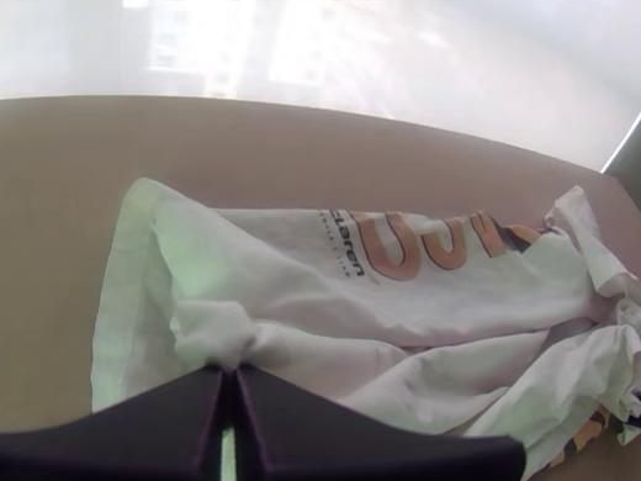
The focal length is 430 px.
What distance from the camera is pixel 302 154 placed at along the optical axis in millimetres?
426

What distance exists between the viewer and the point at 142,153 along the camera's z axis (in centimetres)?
36.1

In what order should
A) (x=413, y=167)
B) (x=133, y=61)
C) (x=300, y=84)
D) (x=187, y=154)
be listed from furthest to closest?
1. (x=300, y=84)
2. (x=133, y=61)
3. (x=413, y=167)
4. (x=187, y=154)

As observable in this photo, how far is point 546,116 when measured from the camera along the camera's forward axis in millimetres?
884

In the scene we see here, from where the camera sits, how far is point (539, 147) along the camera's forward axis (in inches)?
37.70

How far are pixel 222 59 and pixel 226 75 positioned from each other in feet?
0.10

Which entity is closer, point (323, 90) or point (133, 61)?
point (133, 61)

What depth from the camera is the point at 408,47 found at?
693mm

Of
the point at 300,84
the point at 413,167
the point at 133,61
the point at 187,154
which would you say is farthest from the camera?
the point at 300,84

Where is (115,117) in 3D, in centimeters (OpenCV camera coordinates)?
(-20.3, -12.9, 38.5)

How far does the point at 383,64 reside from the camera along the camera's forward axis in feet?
2.33

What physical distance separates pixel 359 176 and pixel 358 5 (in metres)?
0.36

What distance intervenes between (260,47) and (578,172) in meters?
0.61

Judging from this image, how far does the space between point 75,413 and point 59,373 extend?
0.03 m

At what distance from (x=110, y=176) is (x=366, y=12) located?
19.97 inches

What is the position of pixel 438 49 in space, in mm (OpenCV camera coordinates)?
(230, -344, 708)

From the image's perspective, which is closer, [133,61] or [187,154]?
[187,154]

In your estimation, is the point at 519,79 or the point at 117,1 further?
the point at 519,79

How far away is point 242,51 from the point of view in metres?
0.63

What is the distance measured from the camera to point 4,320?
22.1cm

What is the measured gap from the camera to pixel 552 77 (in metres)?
0.80

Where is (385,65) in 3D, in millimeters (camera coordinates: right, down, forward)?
(127, -308, 713)

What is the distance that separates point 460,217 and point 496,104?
1.838ft
